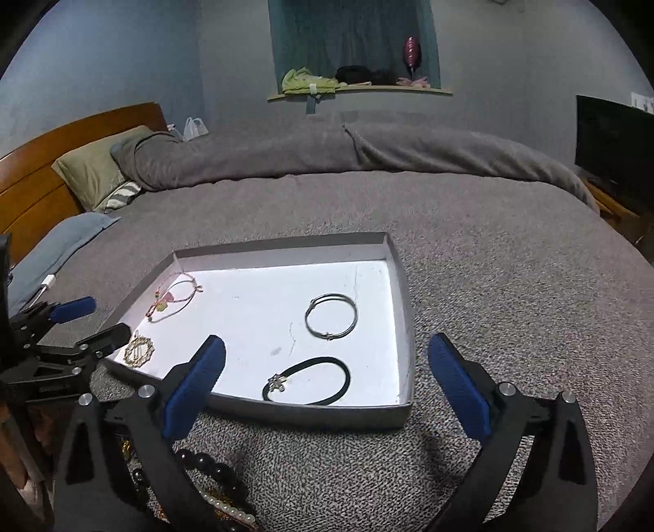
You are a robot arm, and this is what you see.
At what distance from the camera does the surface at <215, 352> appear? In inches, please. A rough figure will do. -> 4
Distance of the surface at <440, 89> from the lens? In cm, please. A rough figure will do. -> 157
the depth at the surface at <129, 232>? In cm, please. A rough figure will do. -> 52
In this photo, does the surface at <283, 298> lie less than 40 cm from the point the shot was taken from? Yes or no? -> Yes
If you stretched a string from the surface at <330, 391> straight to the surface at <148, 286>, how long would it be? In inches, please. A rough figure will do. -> 10
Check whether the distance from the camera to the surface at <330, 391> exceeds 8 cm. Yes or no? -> Yes
